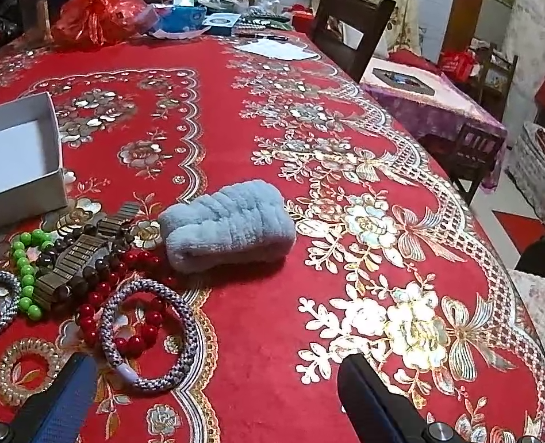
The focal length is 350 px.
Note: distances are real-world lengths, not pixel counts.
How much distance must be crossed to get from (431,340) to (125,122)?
0.367 meters

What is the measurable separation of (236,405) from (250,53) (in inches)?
26.14

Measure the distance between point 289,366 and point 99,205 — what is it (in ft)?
0.620

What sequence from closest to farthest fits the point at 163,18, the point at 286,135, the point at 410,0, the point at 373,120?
the point at 286,135 → the point at 373,120 → the point at 163,18 → the point at 410,0

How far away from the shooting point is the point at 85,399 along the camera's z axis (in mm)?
91

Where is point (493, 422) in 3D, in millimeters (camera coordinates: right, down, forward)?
(152, 120, 171)

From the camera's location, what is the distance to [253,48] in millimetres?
695

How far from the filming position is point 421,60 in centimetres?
251.2

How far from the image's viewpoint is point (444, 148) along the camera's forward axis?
1.836 metres

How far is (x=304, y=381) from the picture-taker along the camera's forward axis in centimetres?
17.9

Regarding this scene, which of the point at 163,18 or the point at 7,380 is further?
the point at 163,18

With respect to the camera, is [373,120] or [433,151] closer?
[373,120]

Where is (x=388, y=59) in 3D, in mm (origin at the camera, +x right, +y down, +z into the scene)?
(958, -1288, 2512)

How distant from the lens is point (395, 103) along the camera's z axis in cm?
172.1

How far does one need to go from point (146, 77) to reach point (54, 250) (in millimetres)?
385

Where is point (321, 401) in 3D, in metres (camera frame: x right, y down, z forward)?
(0.029, 0.094, 0.171)

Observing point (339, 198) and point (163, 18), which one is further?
point (163, 18)

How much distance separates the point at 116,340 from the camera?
16.7cm

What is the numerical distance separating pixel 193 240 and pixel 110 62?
1.719 feet

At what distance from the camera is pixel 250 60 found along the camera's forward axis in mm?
619

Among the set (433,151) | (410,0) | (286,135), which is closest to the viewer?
(286,135)

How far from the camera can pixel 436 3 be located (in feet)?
8.208

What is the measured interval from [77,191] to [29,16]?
30.46 inches
